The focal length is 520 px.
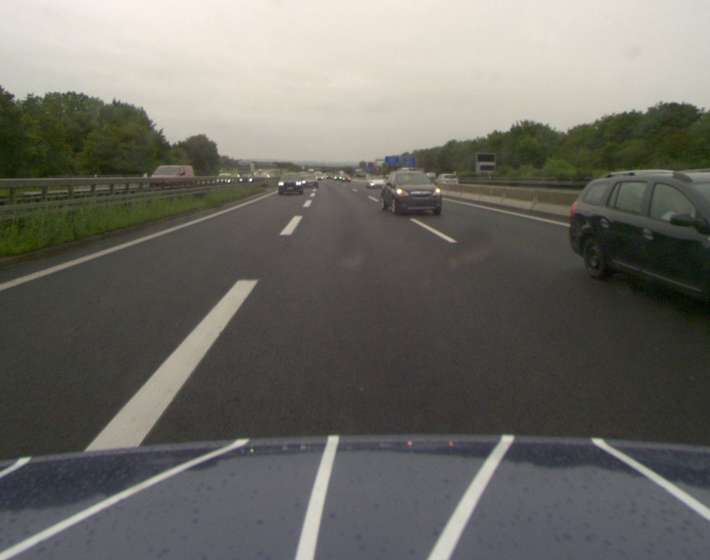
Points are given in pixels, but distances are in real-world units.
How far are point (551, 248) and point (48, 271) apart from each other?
8997 mm

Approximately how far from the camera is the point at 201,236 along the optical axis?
46.6 feet

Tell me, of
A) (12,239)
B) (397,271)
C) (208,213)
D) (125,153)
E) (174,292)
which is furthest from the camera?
(125,153)

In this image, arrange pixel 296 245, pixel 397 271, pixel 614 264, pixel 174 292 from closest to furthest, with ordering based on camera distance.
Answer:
pixel 614 264, pixel 174 292, pixel 397 271, pixel 296 245

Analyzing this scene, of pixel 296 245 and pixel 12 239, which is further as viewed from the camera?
pixel 296 245

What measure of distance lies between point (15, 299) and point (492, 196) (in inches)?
841

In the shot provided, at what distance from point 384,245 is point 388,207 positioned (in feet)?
28.5

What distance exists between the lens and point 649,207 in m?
8.10

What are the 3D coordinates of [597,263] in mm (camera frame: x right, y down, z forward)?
(3321, -272, 7342)

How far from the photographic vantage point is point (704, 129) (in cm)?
6661

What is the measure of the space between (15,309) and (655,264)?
7.98 metres

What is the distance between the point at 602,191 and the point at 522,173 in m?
59.4

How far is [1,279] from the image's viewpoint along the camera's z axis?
870cm

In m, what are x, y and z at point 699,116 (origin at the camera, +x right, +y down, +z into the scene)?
(51.16, -24.52, 75.50)

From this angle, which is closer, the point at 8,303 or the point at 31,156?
the point at 8,303

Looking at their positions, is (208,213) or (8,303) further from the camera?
(208,213)

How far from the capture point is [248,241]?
1304cm

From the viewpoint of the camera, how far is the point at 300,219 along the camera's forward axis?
18.9m

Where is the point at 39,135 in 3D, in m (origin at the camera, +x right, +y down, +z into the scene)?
(-28.84, -13.03, 44.20)

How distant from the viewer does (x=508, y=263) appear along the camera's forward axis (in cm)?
953

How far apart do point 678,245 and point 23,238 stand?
11616 millimetres

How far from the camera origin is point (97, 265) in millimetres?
9930

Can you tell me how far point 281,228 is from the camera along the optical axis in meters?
16.0
